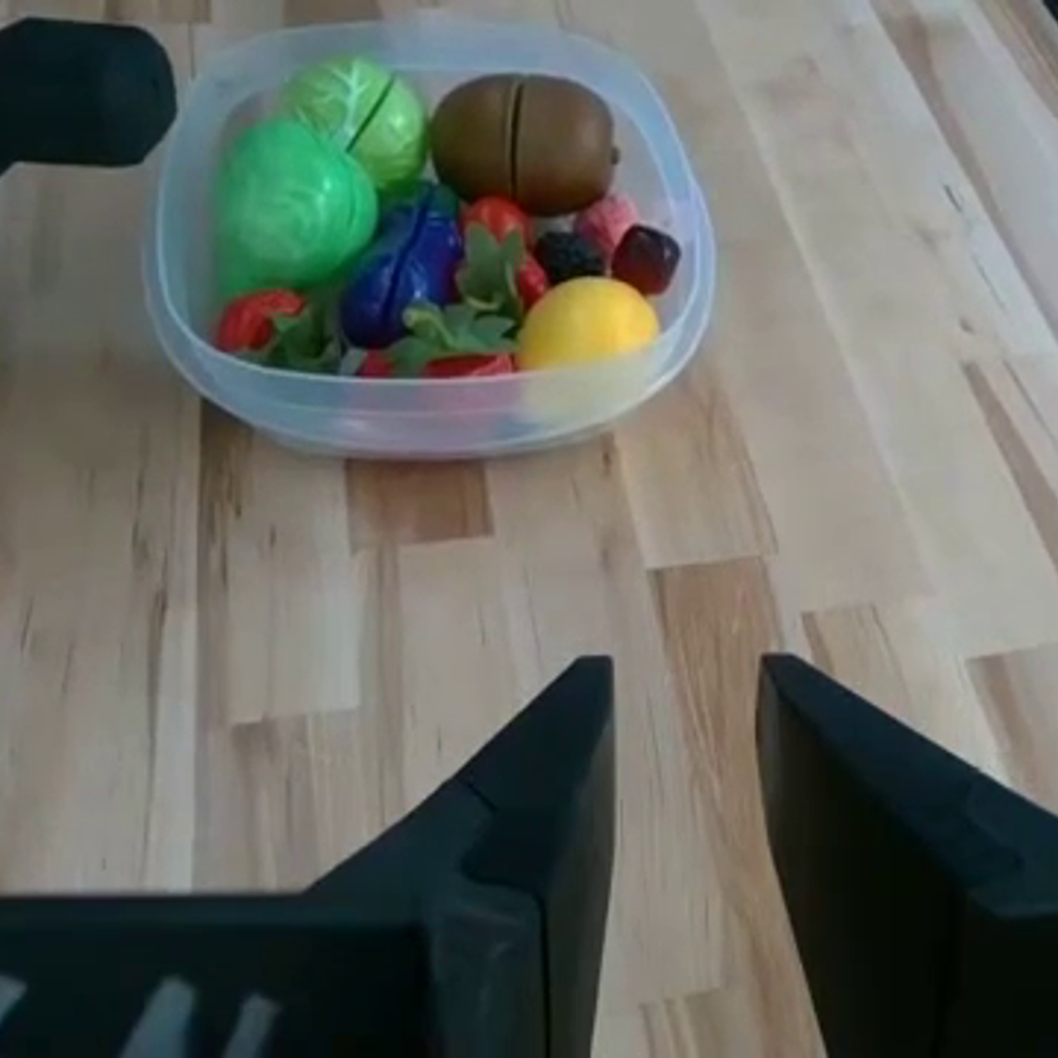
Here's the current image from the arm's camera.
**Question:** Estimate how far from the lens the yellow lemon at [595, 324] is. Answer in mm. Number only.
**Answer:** 282

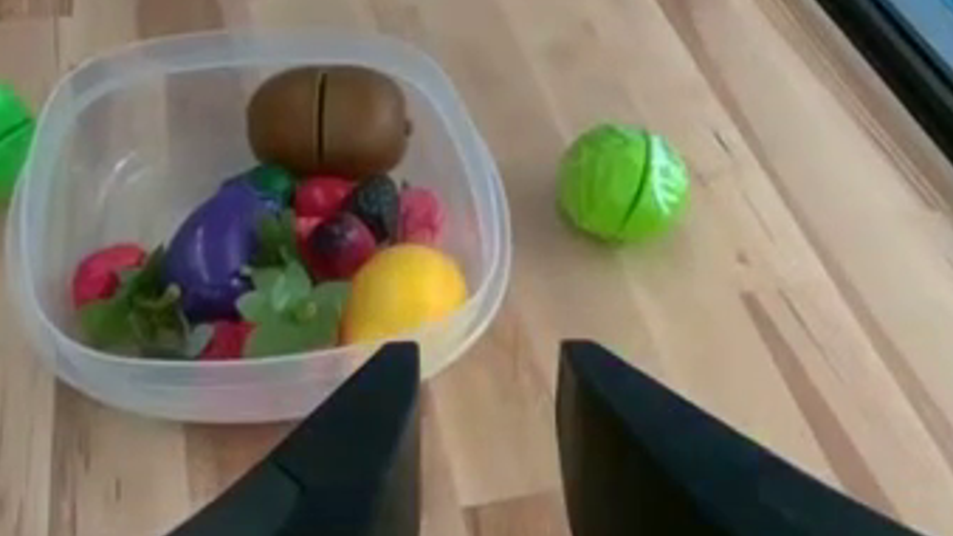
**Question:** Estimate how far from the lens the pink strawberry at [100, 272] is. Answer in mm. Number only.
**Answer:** 314

